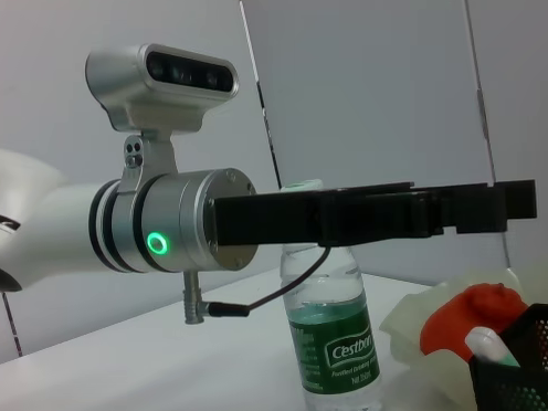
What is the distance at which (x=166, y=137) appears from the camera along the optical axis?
1.358 ft

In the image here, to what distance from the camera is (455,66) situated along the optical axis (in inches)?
25.90

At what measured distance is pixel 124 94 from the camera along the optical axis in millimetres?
381

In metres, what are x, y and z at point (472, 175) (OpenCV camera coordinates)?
(0.200, -0.031, 0.677)

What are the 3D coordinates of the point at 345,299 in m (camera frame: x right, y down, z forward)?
(0.050, 0.067, 0.471)

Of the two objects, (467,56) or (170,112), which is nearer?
(170,112)

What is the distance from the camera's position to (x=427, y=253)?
0.767 m

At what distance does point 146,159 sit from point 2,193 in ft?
0.395

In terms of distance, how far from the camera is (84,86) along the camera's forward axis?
0.876 m

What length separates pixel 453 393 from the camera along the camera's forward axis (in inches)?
18.07

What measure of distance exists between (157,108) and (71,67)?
520 mm

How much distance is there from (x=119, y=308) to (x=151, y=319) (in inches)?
2.47

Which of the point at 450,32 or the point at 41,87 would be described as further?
the point at 41,87

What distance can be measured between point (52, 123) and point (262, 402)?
0.488 m

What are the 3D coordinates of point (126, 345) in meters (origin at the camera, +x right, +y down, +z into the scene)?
(-0.174, 0.165, 0.794)

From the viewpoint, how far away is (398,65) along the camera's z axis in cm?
72.6

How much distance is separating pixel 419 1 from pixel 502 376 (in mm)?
480

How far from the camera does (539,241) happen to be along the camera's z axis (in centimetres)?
62.7

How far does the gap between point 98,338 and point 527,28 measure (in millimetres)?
602

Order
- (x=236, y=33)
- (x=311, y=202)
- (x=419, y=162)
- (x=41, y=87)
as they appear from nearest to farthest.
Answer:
(x=311, y=202) → (x=419, y=162) → (x=41, y=87) → (x=236, y=33)

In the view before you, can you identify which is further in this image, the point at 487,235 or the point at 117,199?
the point at 487,235

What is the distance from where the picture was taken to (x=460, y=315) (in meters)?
0.484

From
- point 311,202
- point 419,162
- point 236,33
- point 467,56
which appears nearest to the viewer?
point 311,202
